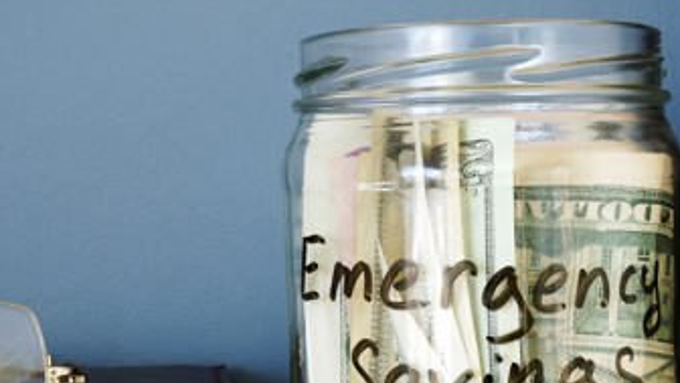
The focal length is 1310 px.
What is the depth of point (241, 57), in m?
0.411
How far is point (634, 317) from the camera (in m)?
0.282
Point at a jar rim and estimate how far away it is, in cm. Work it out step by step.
Position in the image: (484, 57)
Edges: (302, 61), (662, 57)
Size in the image = sqrt((662 - 302)^2 + (61 - 57)^2) = 360 px
Physical size ≈ 7.7 cm
Distance from the camera = focal length * physical size / size in the image = 1310 * 7.7 / 360 = 28.0 cm
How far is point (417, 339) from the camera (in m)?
0.275
